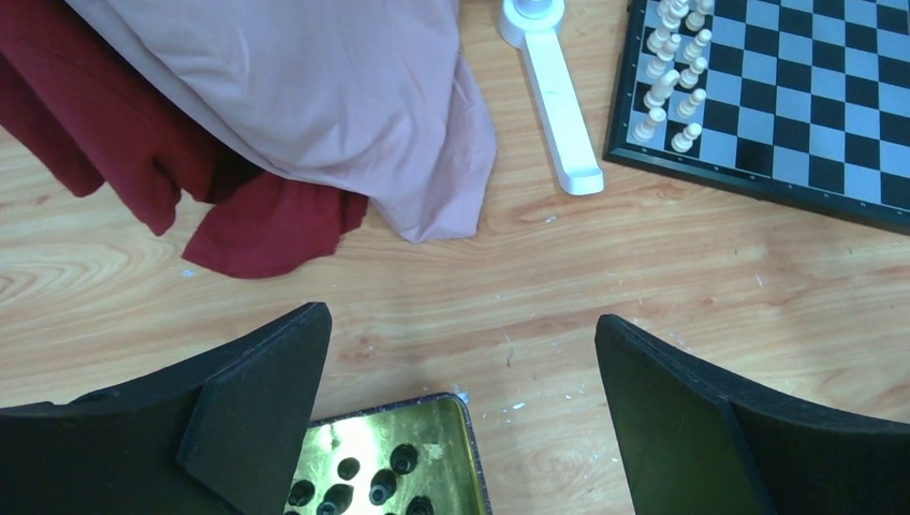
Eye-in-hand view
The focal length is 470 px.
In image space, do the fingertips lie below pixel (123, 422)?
No.

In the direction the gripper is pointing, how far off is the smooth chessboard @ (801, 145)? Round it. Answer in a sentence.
For the fingertips to be even with the smooth chessboard, the arm must advance 0.26 m.

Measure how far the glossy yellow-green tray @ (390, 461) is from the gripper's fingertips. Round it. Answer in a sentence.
The gap between the jaw tips and the glossy yellow-green tray is about 0.21 m.

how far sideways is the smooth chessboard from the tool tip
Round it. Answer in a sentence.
The left/right displacement of the smooth chessboard relative to the tool tip is 0.29 m to the right.

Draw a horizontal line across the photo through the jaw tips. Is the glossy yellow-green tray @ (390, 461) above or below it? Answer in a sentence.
In the photo, the glossy yellow-green tray @ (390, 461) is below the jaw tips.

